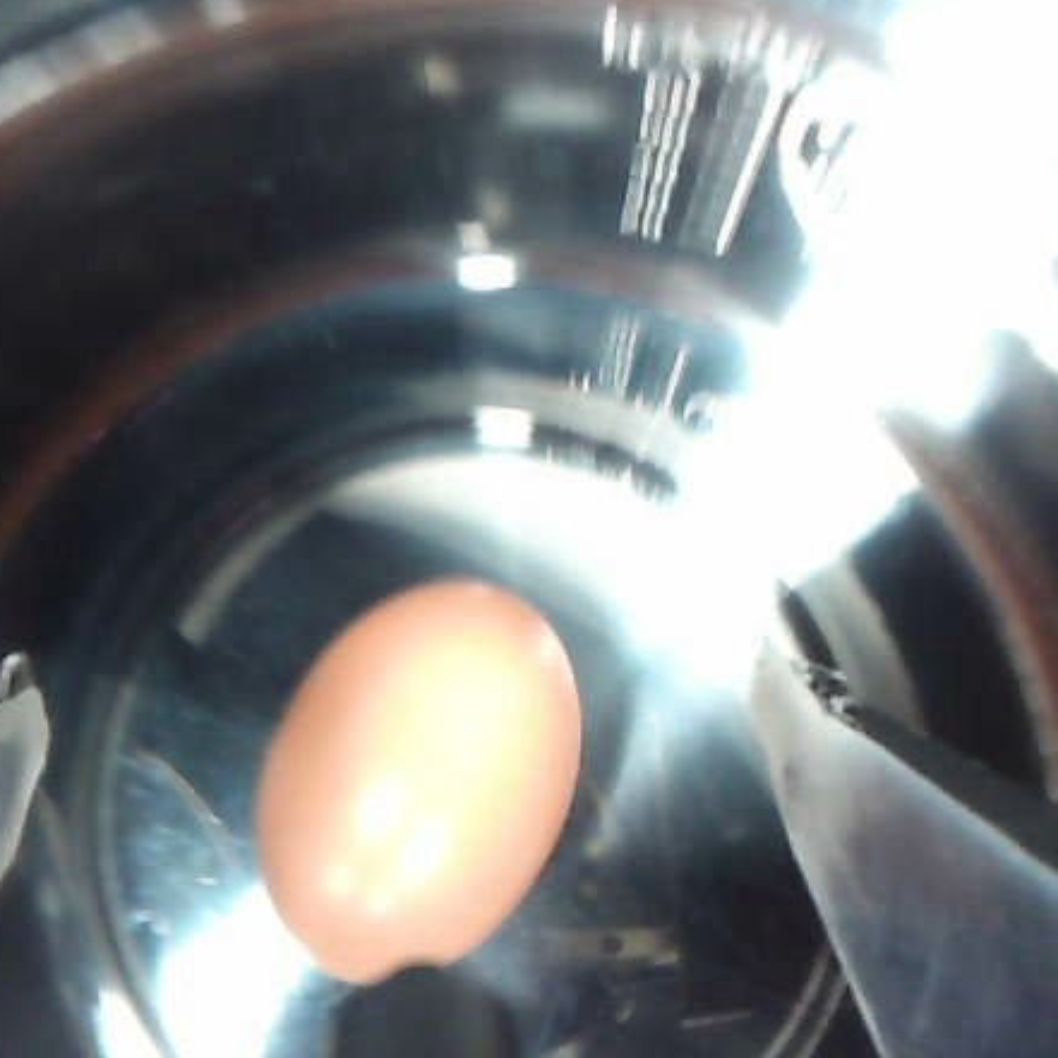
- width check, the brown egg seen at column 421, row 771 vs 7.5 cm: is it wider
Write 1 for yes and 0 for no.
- 0
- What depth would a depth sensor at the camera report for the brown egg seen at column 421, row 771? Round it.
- about 14 cm
